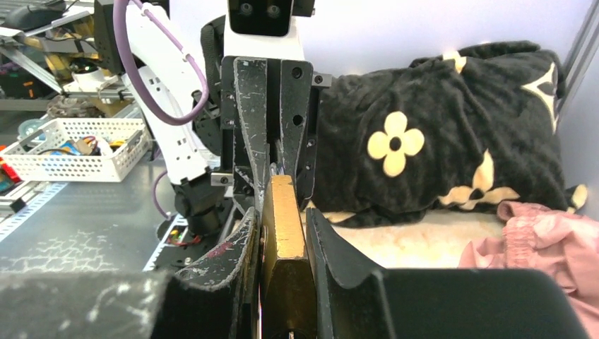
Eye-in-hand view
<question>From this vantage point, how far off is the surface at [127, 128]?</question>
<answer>About 88.1 centimetres</answer>
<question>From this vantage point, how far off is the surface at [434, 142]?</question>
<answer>About 55.4 centimetres</answer>
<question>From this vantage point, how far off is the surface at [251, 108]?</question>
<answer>About 19.0 centimetres</answer>
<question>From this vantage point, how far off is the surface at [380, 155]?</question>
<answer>About 56.7 centimetres</answer>
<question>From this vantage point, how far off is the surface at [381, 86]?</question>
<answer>About 59.8 centimetres</answer>
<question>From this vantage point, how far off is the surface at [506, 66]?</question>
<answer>About 58.8 centimetres</answer>
